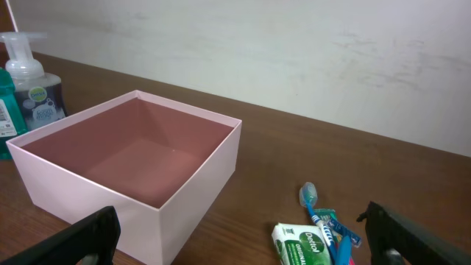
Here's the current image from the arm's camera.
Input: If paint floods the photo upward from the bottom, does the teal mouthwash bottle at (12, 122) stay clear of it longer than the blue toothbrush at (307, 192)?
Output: yes
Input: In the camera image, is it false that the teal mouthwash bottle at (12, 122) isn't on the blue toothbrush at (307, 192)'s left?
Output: yes
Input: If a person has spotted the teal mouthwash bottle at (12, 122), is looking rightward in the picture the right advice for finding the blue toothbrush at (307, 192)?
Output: yes
